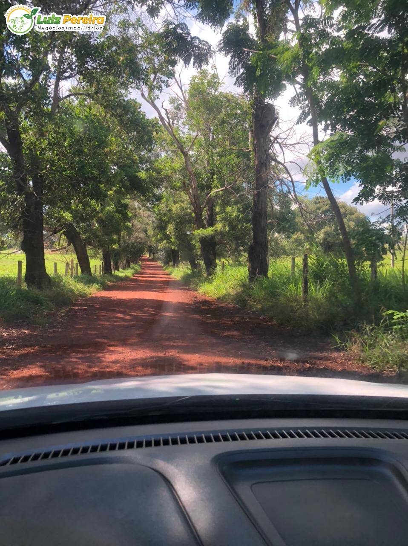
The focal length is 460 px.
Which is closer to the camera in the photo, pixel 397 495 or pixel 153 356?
pixel 397 495

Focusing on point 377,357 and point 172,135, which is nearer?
point 377,357

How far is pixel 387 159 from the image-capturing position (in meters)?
7.82

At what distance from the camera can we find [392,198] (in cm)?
875

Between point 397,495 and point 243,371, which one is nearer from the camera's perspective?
point 397,495

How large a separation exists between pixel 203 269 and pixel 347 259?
59.6 feet

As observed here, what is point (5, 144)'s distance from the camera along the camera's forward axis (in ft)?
44.4

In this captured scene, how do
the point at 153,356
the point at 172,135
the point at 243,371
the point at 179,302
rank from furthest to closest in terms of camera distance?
the point at 172,135 → the point at 179,302 → the point at 153,356 → the point at 243,371

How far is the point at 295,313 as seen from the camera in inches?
410

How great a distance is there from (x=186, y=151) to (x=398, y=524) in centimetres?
2152

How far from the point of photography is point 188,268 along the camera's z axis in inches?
1453

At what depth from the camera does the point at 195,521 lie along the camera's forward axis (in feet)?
6.84

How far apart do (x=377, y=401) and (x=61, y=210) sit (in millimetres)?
14172

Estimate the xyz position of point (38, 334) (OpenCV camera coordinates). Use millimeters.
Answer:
(-3524, 1305, 9828)

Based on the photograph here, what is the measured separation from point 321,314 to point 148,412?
7076mm

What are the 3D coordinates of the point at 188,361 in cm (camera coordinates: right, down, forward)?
(-24, 139, 720)

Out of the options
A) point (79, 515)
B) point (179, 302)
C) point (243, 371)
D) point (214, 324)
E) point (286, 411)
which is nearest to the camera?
point (79, 515)

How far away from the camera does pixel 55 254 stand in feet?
120

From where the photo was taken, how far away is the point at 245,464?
2.54 m

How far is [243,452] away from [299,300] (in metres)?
8.59

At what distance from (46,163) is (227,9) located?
20.4ft

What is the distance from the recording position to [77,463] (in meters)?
2.52

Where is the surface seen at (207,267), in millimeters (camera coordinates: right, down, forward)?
(194, -285, 24641)
